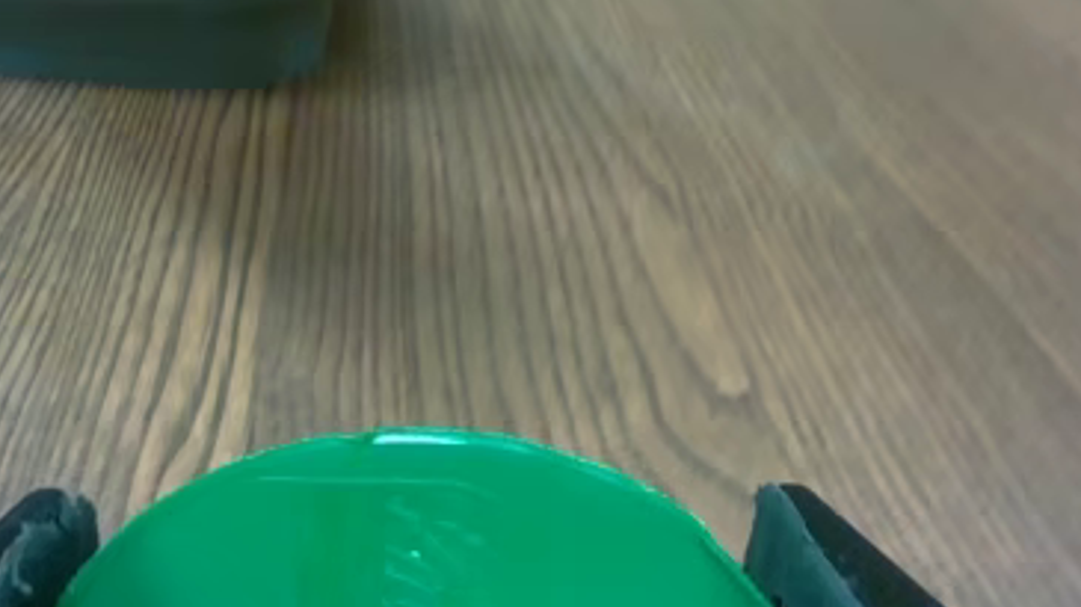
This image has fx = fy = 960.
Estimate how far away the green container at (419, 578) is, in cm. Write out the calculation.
Actual span ≈ 5.6 cm
Opposite edges: (78, 578), (744, 578)
Apparent span = 744 − 78 = 666 px
Depth = focal length × actual span / apparent span = 960 × 5.6 / 666 = 8.1 cm
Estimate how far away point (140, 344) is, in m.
0.24
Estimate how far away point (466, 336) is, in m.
0.25
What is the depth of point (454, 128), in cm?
32.6
